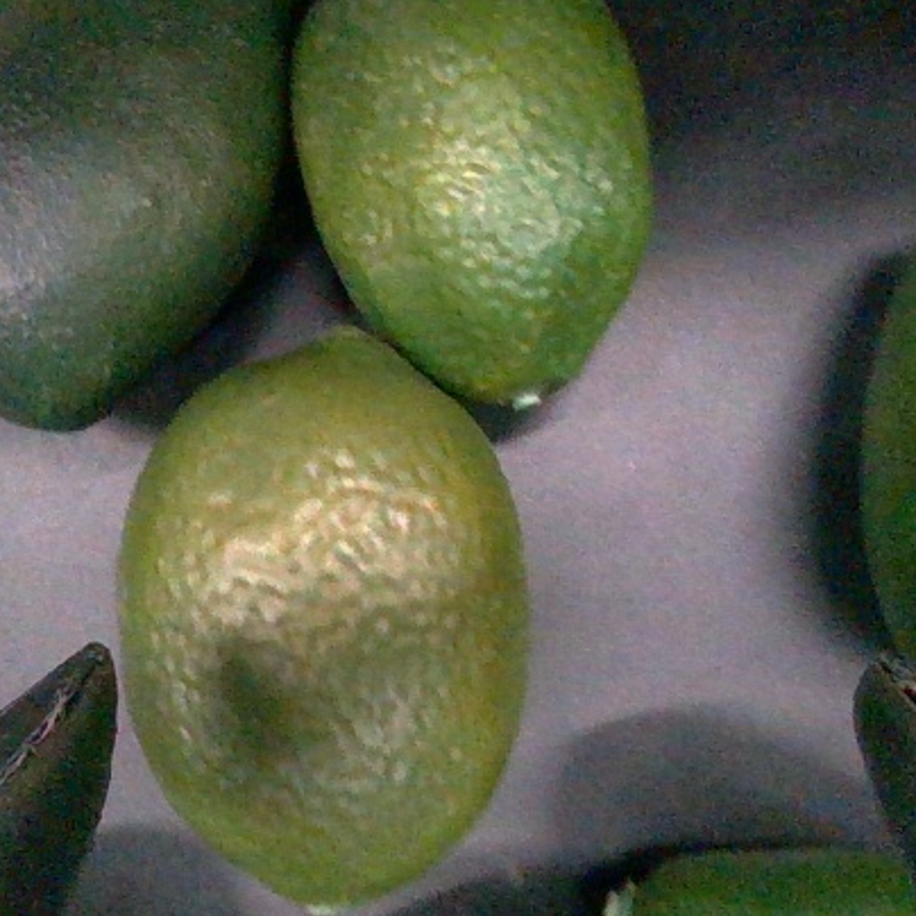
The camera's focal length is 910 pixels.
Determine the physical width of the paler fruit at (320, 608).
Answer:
Approximately 62 mm.
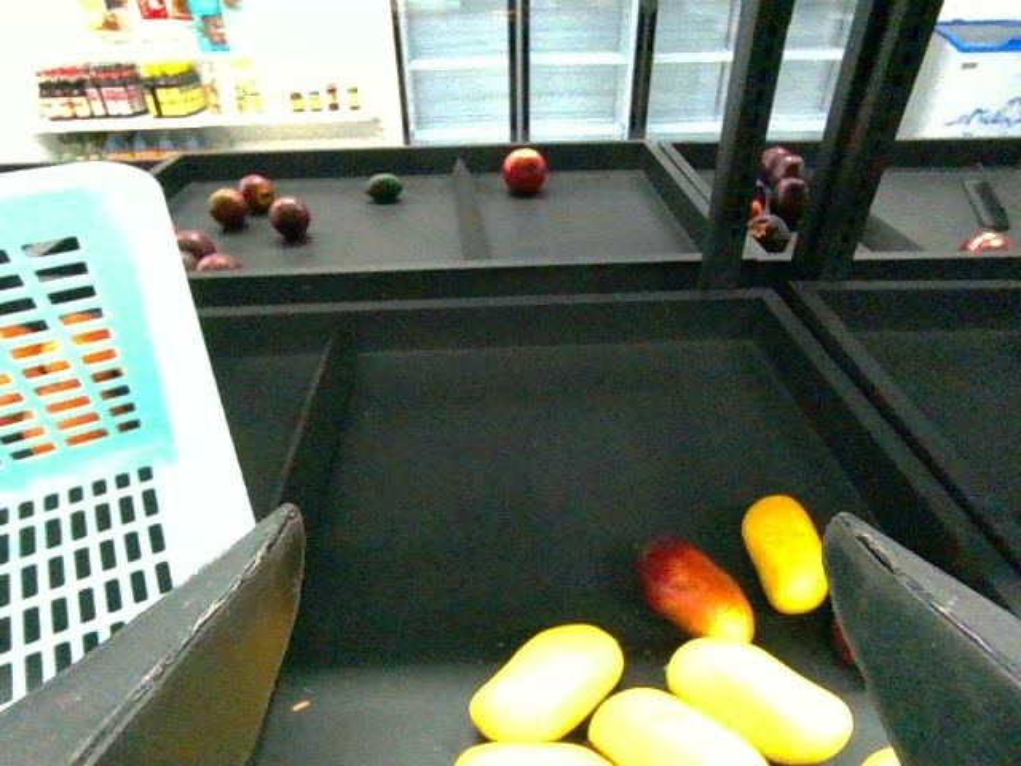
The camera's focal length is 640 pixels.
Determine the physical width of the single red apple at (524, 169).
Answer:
Approximately 104 mm.
